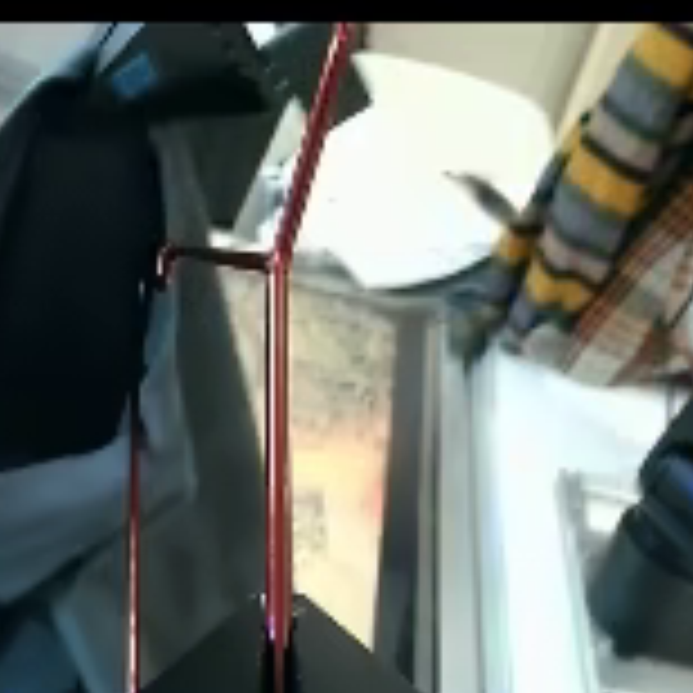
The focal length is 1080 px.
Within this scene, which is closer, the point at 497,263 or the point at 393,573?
the point at 393,573

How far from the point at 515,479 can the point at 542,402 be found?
14.4 centimetres

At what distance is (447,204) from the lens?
1361 mm

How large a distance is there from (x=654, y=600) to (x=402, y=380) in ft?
1.21

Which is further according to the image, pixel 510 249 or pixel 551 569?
pixel 510 249

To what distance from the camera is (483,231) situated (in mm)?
1329

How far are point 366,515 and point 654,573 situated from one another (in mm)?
226

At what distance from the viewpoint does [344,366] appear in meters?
1.02

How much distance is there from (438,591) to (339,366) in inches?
11.91

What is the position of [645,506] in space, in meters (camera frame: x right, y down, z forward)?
(0.204, 0.109, 0.736)

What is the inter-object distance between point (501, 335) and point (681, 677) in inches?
18.28

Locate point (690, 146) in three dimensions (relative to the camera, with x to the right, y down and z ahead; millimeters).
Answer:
(327, -190, 1049)

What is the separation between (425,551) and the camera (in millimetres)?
814

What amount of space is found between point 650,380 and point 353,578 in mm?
486

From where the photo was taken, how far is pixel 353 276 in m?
1.18

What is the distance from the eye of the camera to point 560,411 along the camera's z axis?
1031 mm

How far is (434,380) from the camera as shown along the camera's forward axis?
1037 millimetres

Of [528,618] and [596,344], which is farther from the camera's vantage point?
[596,344]

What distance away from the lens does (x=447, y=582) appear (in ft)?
2.56

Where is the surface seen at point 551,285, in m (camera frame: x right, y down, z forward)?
(0.205, -0.061, 1.094)

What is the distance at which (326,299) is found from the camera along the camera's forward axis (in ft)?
3.68
